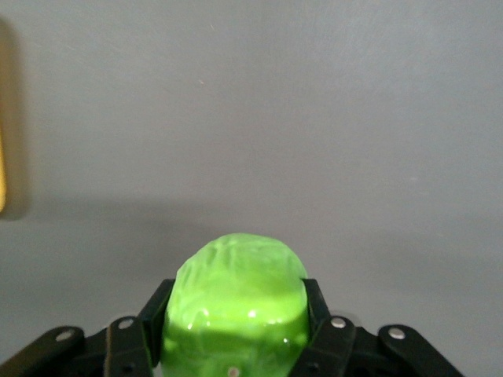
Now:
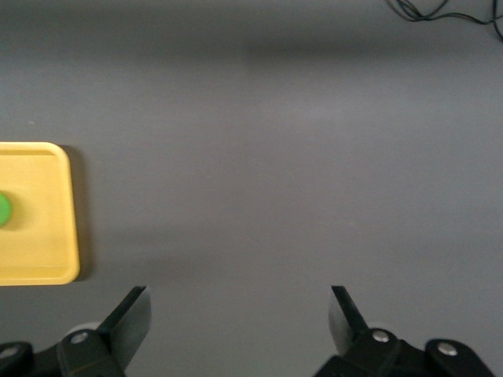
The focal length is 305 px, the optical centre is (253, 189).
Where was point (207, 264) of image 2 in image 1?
[190, 217]
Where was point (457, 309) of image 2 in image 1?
out of view
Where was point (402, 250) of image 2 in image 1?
[489, 230]
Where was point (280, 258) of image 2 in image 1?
[299, 221]
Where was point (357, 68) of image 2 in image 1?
out of view
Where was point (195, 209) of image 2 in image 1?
[177, 131]
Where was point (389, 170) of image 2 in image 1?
[491, 98]
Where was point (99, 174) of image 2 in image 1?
[37, 63]
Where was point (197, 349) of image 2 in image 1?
hidden
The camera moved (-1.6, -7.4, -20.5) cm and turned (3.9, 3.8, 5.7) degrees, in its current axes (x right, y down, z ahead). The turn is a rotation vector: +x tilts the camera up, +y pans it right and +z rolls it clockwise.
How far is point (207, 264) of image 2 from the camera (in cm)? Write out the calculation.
Match in image 1: (190, 217)
Lens distortion: small
Without the rotation = (190, 217) rotated by (-3.9, -3.8, -5.7) degrees = (172, 246)
Shift in x = 172 - 207 = -35 px
Pixels from centre = 172 - 253 = -81 px
Depth = (focal length × move right - pixels from centre × move ahead) / shift = (305 × (-1.6) - (-81) × (-20.5)) / (-35) = (-488 - 1660.5) / (-35) = -2148.5 / (-35) = 61.4 cm
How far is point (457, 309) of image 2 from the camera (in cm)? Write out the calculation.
Match in image 1: out of view, so can't triangulate
Depth by eye ≈ 64.9 cm
